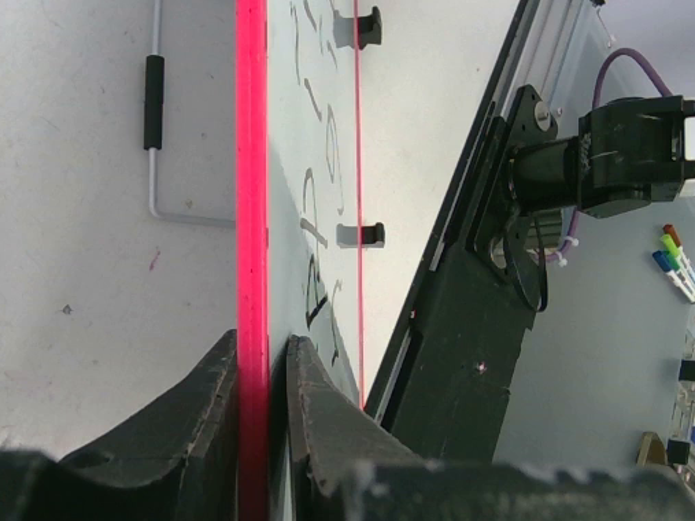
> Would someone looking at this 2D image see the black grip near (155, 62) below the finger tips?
No.
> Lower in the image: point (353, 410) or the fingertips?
Point (353, 410).
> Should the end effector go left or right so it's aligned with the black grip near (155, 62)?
Left.
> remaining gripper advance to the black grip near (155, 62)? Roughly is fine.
23 centimeters.
